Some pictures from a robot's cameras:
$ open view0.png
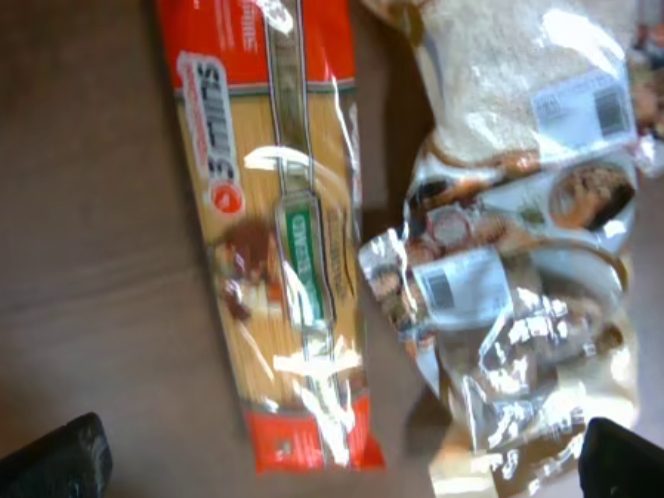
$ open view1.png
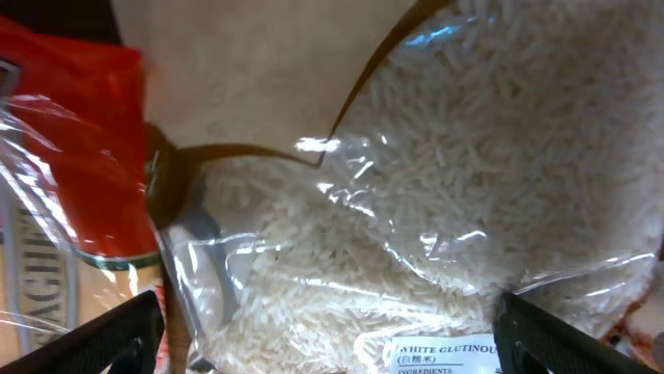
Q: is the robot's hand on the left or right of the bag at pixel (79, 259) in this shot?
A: Right
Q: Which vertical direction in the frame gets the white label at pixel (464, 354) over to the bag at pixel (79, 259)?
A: Up
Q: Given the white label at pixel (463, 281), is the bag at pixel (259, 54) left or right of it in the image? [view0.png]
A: Left
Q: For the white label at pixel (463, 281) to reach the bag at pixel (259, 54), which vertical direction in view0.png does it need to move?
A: Up
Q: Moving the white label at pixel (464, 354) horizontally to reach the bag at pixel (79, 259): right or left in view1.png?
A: Left
